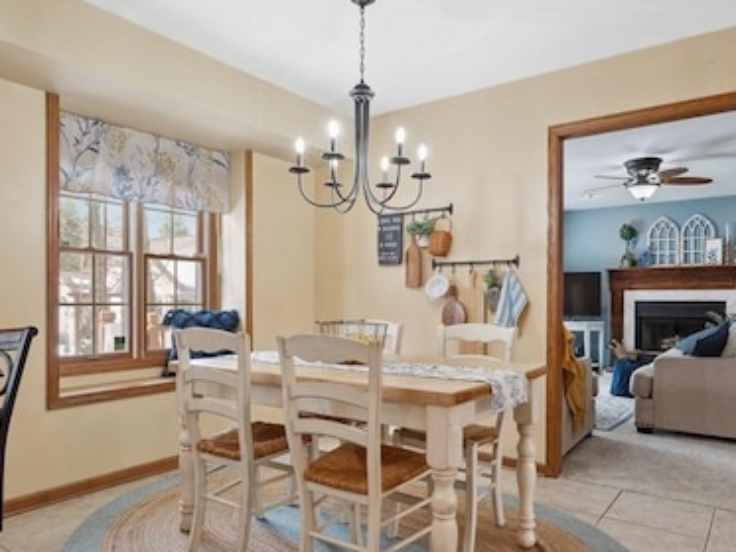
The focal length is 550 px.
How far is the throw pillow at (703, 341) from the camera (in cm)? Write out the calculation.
Endpoints: (677, 349), (729, 328)
True size ~ 42.7 cm
Size in pixels = sqrt((729 - 677)**2 + (349 - 328)**2) = 56 px
Depth = focal length * true size / size in pixels = 550 * 42.7 / 56 = 419.4 cm
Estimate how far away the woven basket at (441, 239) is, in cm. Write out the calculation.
Endpoints: (441, 216), (439, 257)
True size ~ 27.8 cm
Size in pixels = sqrt((441 - 439)**2 + (257 - 216)**2) = 41 px
Depth = focal length * true size / size in pixels = 550 * 27.8 / 41 = 372.9 cm
